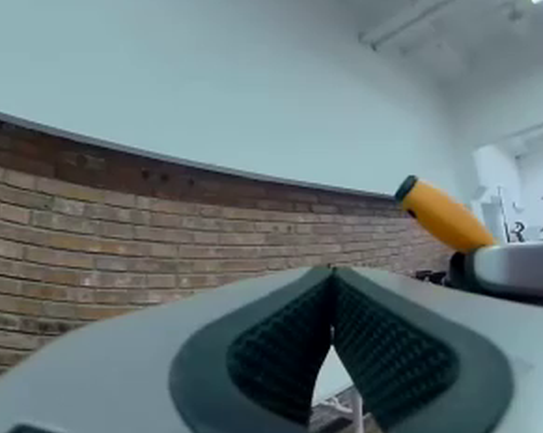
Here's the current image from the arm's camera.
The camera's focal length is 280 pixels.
Report the depth value at point (194, 221). Roughly is fine. Reply in plain English.
Answer: The camera depth at point (194, 221) is 127 cm.
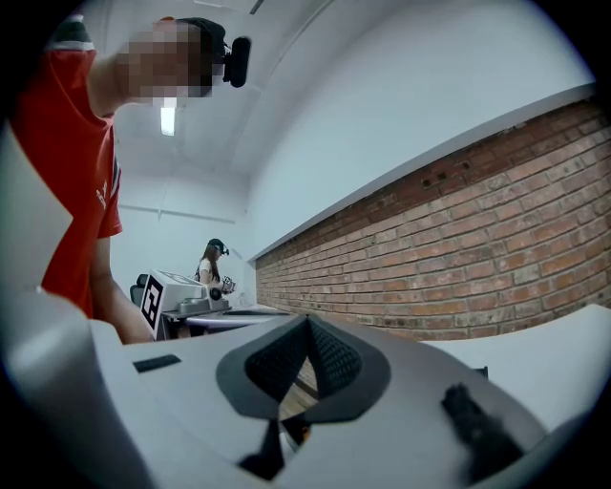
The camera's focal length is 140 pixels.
Report the depth value at point (338, 235). Roughly is fine. Reply in plain English.
Answer: The camera depth at point (338, 235) is 93 cm.
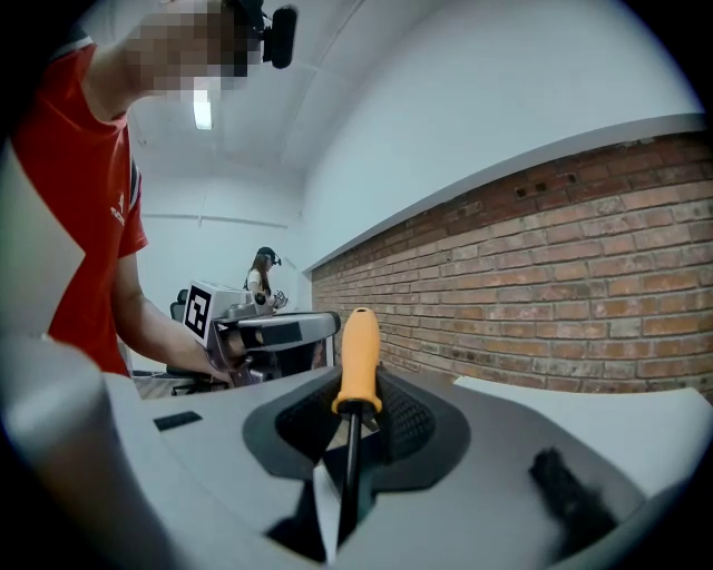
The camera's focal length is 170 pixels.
Report the depth value at point (359, 277). Roughly is fine. Reply in plain English.
Answer: The camera depth at point (359, 277) is 132 cm.
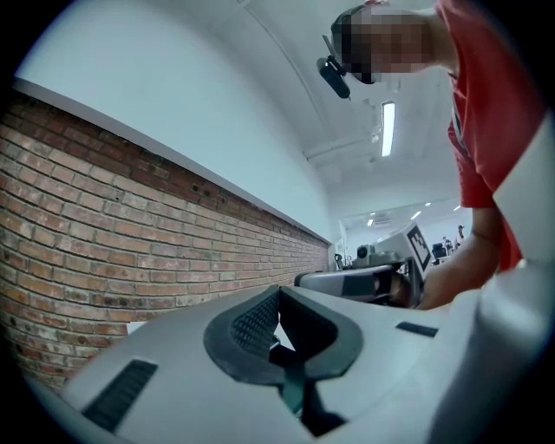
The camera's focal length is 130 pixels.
Report the depth value at point (343, 183). Roughly is fine. Reply in plain English.
Answer: The camera depth at point (343, 183) is 344 cm.
